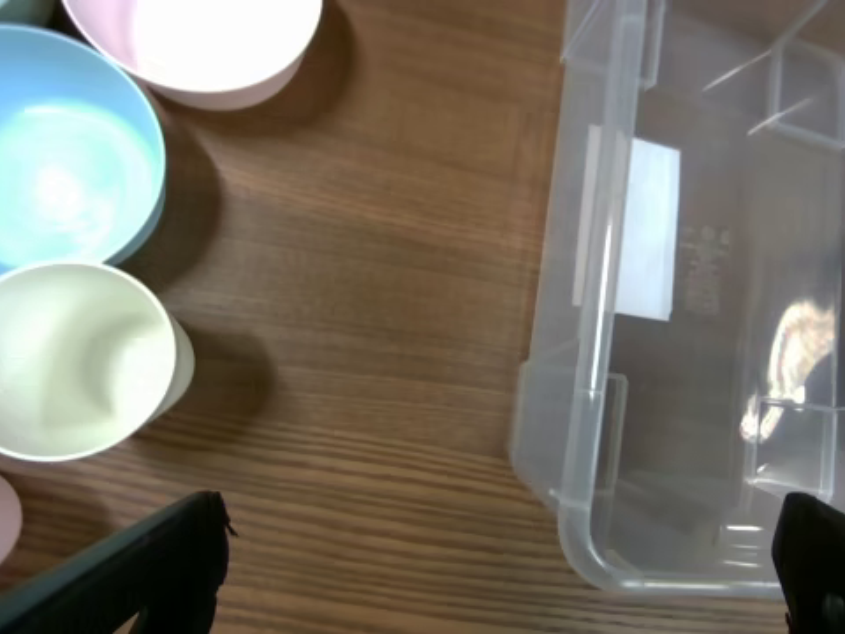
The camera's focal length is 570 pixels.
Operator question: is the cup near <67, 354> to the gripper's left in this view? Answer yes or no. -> yes
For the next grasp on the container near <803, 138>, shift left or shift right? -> right
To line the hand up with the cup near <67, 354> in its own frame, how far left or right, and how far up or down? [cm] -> 21.1 cm left; 6.4 cm down
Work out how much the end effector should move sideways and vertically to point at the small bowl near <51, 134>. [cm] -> 23.6 cm left; 2.9 cm up
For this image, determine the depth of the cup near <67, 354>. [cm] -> 27.3 cm
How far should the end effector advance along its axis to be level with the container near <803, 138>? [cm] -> 37.9 cm
